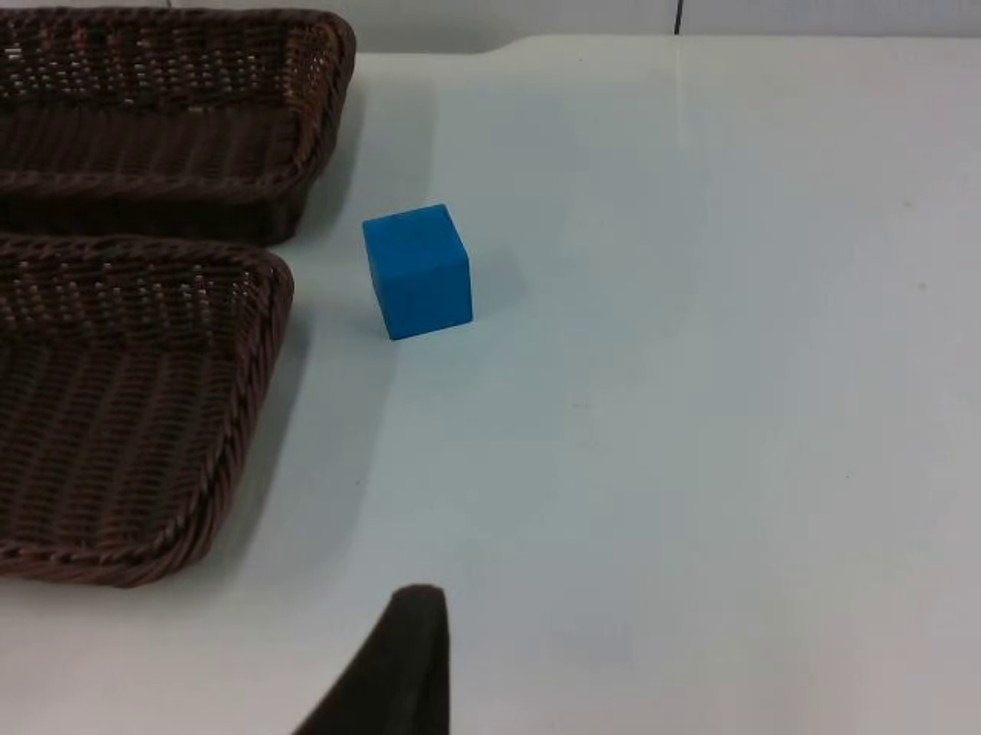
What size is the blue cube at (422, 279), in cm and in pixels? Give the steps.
Real size ≈ 6.8 cm
Opposite edges: (407, 212), (434, 331)
Size in pixels = √((434 - 407)² + (331 - 212)²) = 122 px
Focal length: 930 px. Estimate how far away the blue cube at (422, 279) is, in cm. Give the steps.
Distance from the camera = focal length · real size / size in pixels = 930 · 6.8 / 122 = 51.8 cm
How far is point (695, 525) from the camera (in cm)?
44.1
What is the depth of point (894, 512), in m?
0.44
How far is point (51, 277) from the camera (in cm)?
49.7
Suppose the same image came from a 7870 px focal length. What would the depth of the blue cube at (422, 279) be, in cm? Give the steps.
Distance from the camera = focal length · real size / size in pixels = 7870 · 6.8 / 122 = 438.7 cm
